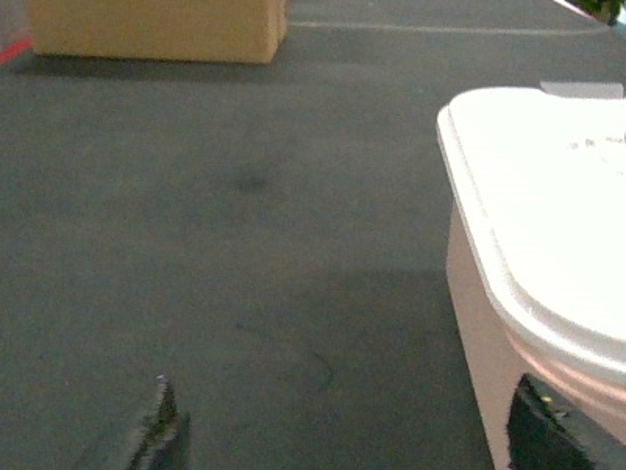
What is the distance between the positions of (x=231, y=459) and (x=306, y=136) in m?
0.547

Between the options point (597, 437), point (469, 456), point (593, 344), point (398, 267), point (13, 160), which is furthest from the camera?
point (13, 160)

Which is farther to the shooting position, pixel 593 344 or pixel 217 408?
pixel 217 408

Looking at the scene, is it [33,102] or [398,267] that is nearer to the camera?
[398,267]

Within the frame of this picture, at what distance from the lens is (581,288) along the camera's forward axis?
10.67 inches

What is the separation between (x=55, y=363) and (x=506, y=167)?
0.342 m

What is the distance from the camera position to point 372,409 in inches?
16.73

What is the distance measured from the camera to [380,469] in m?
0.382

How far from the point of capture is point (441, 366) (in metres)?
0.465

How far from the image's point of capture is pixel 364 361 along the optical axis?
1.529 feet

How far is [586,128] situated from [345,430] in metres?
0.263

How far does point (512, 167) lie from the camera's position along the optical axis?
0.385m

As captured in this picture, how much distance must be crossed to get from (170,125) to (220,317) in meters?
0.448

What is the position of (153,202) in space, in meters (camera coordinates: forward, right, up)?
(0.684, -0.174, 0.036)

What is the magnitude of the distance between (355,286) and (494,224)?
0.783 feet

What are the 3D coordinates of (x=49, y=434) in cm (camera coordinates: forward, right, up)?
(39.9, -17.1, -13.0)

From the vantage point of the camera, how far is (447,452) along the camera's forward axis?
39.6cm

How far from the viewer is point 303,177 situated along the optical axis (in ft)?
2.453

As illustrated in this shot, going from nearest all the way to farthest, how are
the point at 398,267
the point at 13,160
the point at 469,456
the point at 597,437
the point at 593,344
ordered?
the point at 597,437, the point at 593,344, the point at 469,456, the point at 398,267, the point at 13,160

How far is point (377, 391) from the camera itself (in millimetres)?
440

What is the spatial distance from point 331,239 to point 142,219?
0.197m

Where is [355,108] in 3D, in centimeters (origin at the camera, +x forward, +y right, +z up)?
(96.4, 6.3, 19.1)

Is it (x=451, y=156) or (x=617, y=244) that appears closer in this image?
(x=617, y=244)
